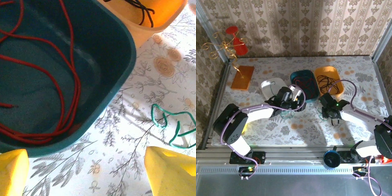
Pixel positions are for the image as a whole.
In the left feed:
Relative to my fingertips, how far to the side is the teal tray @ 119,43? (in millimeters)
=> Right by 36 mm
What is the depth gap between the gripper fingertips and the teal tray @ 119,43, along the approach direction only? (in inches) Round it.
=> 4 in
